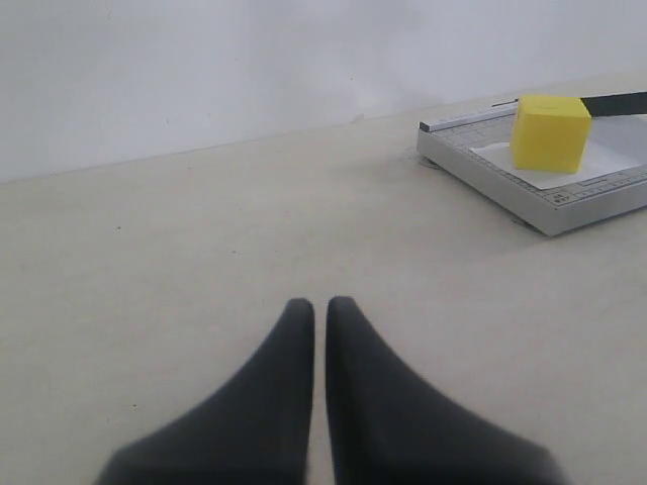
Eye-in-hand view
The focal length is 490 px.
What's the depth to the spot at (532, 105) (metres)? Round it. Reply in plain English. The camera sees the spot at (532, 105) at a depth of 0.51 m.
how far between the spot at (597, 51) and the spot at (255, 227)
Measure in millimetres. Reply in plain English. Going straight from the spot at (597, 51) to the spot at (255, 227) covers 724 mm.
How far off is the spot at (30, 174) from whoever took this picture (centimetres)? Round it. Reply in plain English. The camera sees the spot at (30, 174) at a depth of 61 cm.
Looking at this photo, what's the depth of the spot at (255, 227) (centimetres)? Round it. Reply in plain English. The depth of the spot at (255, 227) is 50 cm.
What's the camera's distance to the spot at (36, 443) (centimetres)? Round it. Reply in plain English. The z-distance from the camera to the spot at (36, 443) is 30 cm.
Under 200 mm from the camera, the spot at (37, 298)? no
